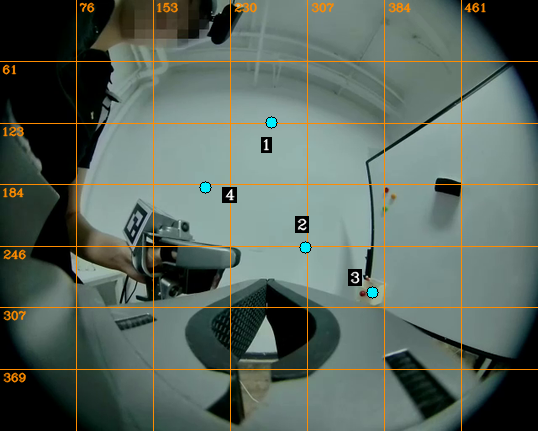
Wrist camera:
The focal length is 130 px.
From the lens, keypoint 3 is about 455mm away.
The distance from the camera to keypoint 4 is 947mm.
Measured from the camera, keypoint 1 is 1129mm away.
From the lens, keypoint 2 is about 985mm away.
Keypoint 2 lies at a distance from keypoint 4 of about 944mm.
